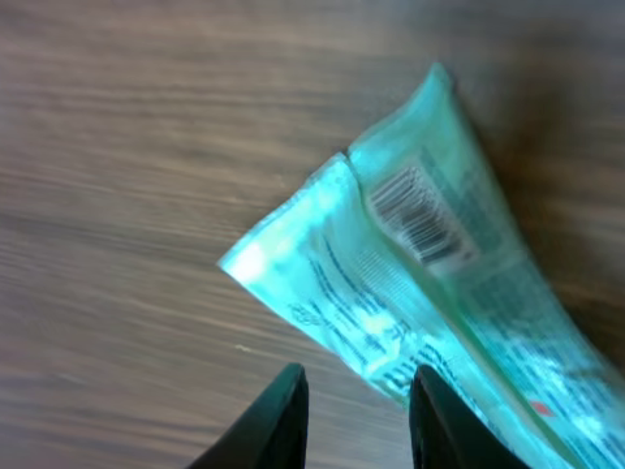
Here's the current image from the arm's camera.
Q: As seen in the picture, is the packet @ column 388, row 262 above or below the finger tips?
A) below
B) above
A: B) above
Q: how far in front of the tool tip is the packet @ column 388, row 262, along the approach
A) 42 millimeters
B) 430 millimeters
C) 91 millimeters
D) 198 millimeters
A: A) 42 millimeters
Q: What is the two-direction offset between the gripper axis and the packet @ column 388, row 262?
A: 10 millimeters right / 9 millimeters up
